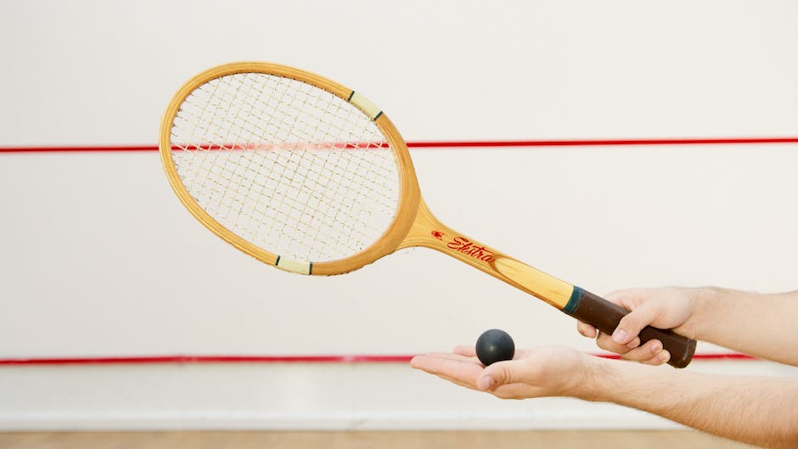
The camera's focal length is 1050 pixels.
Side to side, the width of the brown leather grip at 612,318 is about 3.3 cm.
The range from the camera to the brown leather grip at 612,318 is 125.3 cm.
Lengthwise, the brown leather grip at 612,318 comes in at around 15.8 cm.
